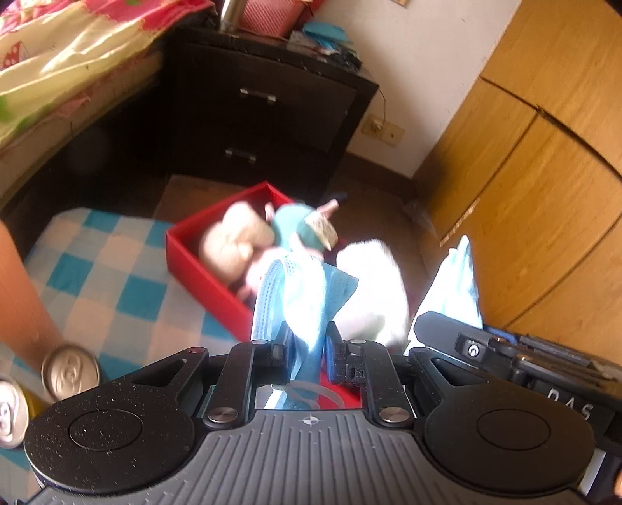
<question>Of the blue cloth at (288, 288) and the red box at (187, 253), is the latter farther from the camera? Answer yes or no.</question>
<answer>Yes.</answer>
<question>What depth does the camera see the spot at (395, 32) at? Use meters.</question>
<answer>0.771 meters.</answer>
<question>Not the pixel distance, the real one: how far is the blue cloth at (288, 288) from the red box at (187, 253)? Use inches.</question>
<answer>7.7 inches.</answer>
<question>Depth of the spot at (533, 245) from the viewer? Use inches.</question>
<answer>22.1 inches.</answer>
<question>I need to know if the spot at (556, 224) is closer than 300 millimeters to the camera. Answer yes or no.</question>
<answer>No.</answer>
